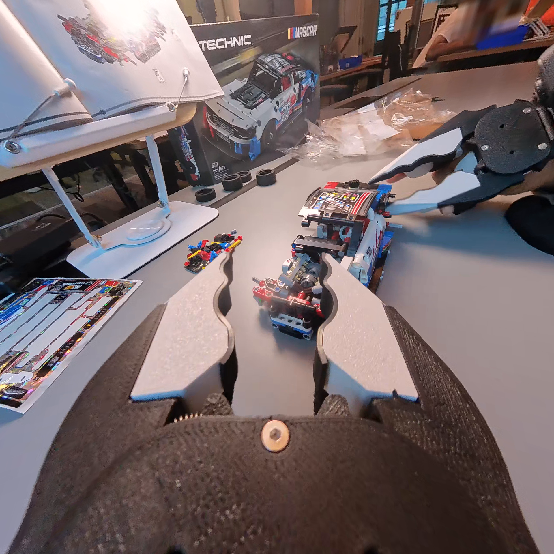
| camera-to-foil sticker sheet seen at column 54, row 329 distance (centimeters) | 26.2 |
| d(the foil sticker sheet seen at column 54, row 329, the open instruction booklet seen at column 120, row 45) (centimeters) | 35.3 |
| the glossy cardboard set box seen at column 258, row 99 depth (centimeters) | 53.0 |
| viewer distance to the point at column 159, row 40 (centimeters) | 34.1 |
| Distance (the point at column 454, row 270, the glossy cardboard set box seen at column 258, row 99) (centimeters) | 54.2 |
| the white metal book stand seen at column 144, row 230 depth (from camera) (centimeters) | 40.1 |
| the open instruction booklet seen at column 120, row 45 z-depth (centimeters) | 28.8 |
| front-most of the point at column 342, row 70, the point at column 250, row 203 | point at column 250, row 203 |
